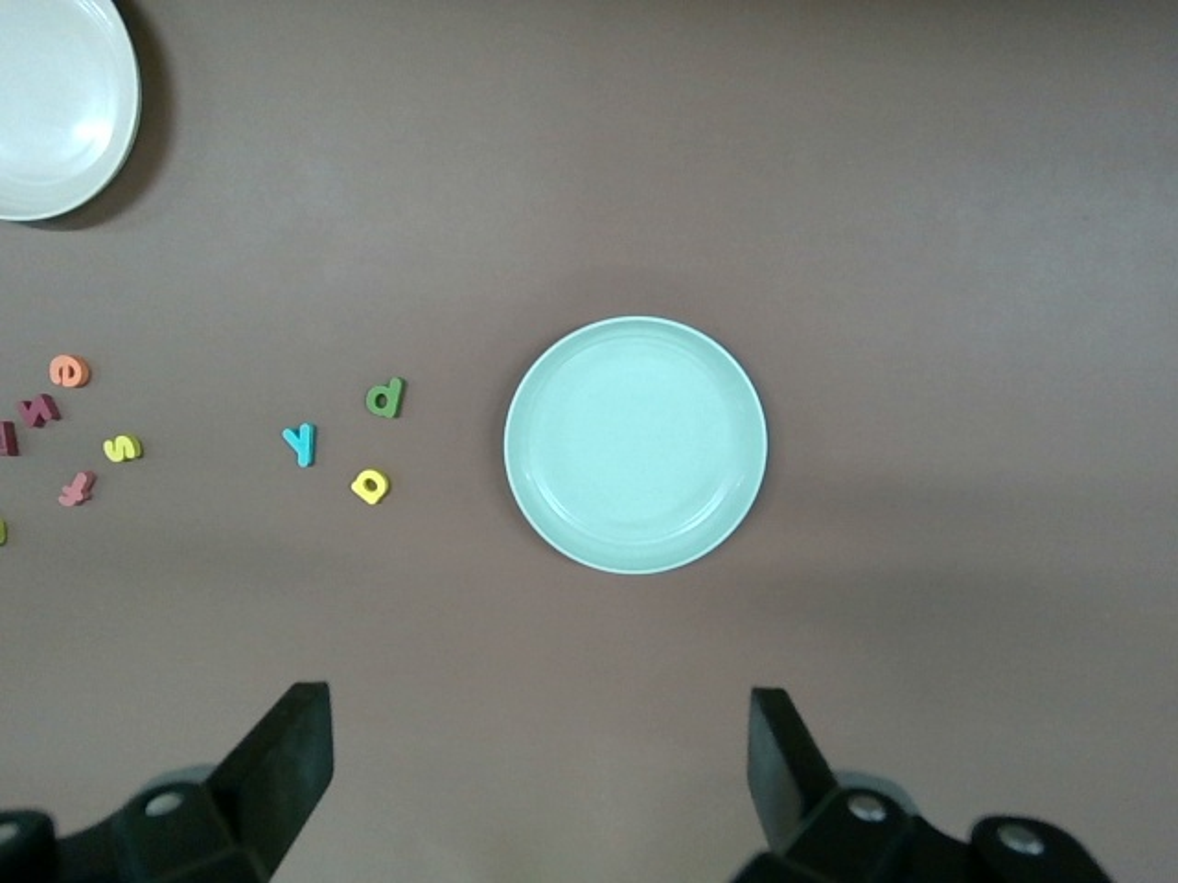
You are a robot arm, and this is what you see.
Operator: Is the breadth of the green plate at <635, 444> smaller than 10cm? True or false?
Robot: False
